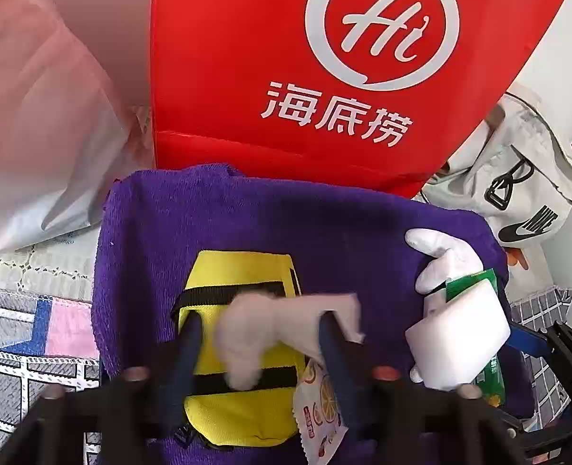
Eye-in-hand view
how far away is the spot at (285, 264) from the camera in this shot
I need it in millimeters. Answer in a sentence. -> From where the picture was taken, the spot at (285, 264) is about 170 mm away.
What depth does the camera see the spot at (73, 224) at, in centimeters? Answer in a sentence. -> The depth of the spot at (73, 224) is 14.9 cm.
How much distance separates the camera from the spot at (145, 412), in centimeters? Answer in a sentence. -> The depth of the spot at (145, 412) is 6.3 cm.
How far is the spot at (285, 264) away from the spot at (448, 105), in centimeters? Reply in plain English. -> Straight-line distance, the spot at (285, 264) to the spot at (448, 105): 15.0 cm.
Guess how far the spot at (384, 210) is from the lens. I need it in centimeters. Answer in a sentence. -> In camera coordinates, the spot at (384, 210) has a depth of 22.2 cm.
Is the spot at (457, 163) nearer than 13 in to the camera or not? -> Yes
